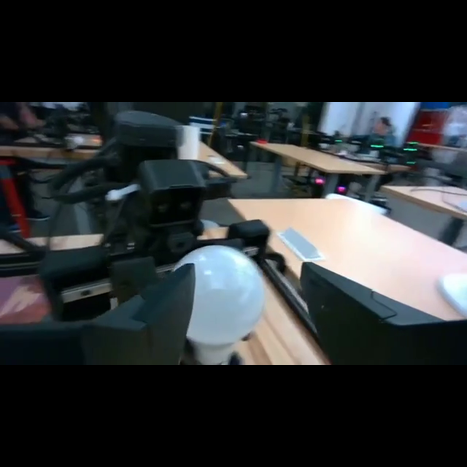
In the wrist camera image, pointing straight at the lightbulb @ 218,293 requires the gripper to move down.
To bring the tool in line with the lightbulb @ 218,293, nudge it left.
